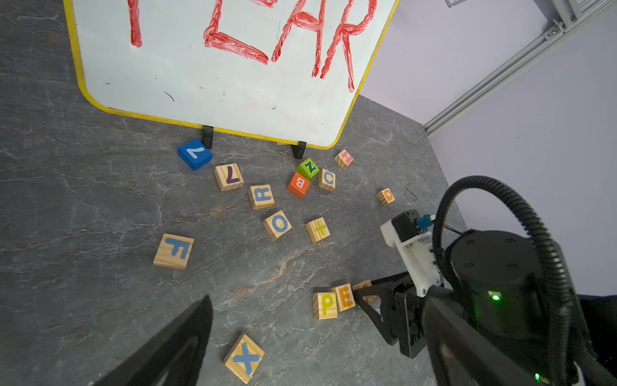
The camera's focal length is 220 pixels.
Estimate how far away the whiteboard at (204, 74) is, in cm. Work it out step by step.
True size ≈ 36.5 cm
Edges: (77, 74), (365, 74)
Size in pixels = 365 - 77 = 288 px
Depth = focal length × true size / size in pixels = 220 × 36.5 / 288 = 27.9 cm
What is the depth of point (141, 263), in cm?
22.7
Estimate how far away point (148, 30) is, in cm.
22.9
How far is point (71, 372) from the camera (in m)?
0.18
